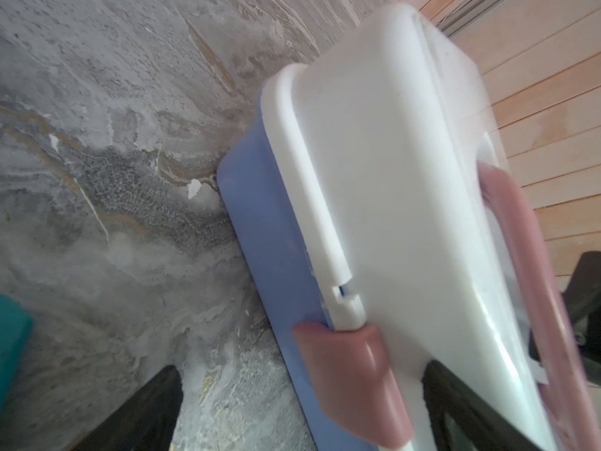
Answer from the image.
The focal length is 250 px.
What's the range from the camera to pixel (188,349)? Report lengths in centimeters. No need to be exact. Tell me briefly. Somewhere near 13 centimetres.
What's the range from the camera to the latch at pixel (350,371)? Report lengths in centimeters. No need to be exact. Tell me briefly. Somewhere near 11 centimetres.
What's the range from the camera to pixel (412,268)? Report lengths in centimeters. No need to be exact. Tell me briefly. Somewhere near 9 centimetres.
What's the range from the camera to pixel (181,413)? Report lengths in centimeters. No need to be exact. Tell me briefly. Somewhere near 13 centimetres.
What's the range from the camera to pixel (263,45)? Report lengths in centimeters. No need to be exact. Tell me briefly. Somewhere near 23 centimetres.
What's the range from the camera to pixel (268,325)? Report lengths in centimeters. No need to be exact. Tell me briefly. Somewhere near 17 centimetres.
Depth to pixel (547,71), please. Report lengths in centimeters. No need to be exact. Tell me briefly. Depth: 53 centimetres.
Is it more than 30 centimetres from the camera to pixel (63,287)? no
